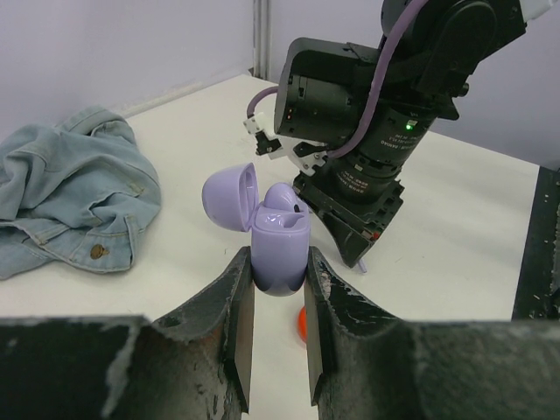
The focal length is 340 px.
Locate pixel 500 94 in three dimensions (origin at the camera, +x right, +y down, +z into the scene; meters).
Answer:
(0.420, -0.223, 0.658)

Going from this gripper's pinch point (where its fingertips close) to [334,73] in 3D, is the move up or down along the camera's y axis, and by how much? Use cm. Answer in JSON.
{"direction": "up", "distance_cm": 11.3}

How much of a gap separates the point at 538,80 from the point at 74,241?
0.79 meters

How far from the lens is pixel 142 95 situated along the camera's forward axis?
2.256 feet

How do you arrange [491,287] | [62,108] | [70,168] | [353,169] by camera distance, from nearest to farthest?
[353,169] → [491,287] → [70,168] → [62,108]

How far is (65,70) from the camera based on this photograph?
1.797 feet

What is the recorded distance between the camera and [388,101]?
0.24 metres

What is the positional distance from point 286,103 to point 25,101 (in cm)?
50.1

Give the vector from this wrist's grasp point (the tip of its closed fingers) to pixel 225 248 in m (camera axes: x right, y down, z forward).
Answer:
(-0.071, 0.028, 0.267)

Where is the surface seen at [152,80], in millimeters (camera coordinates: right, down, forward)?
(-271, -264, 692)

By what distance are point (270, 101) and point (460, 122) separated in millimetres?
415

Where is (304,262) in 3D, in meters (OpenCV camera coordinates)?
(0.006, 0.018, 0.116)

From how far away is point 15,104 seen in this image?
510 mm

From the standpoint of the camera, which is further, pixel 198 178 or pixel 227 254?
pixel 198 178

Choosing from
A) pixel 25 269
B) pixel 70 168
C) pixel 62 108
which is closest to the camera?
pixel 25 269

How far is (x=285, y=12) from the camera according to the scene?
0.82m

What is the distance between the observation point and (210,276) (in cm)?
38.2

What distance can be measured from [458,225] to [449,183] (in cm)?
10.6

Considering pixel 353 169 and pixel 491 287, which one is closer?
pixel 353 169

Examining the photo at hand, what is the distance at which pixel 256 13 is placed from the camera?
2.780 feet

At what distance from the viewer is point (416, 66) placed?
0.21 meters

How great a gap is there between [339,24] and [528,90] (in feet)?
1.34

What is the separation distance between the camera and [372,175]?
0.29 metres

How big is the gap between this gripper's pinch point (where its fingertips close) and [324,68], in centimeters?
14.5

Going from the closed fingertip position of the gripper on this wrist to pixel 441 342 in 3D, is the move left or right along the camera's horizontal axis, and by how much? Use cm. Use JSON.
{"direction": "right", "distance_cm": 1.8}

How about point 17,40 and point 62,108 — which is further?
point 62,108

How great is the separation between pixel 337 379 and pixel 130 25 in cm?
71.3
